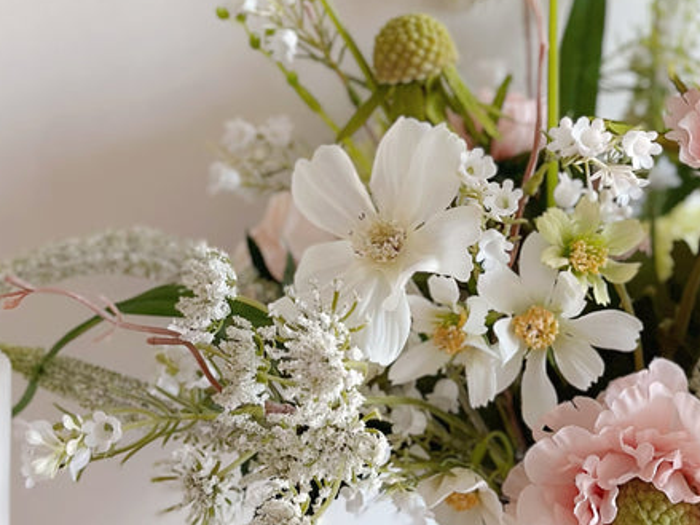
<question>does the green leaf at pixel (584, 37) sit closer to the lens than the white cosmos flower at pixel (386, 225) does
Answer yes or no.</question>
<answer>no</answer>
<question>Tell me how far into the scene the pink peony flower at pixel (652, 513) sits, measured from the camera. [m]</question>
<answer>~0.775 metres</answer>
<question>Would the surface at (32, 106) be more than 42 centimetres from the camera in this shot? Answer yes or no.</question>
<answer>yes</answer>
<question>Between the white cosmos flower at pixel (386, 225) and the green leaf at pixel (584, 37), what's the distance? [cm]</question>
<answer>~21.2 centimetres</answer>
